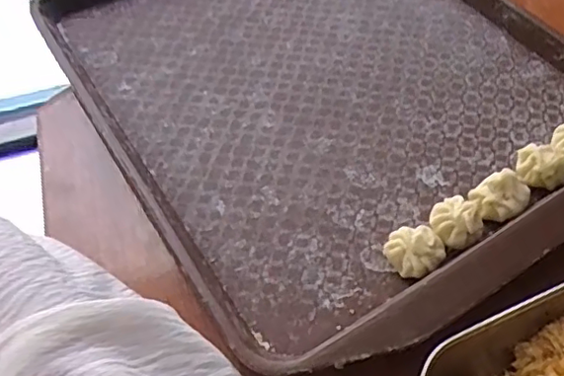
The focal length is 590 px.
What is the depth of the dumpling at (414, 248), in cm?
31.6
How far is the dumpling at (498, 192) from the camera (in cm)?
33.9
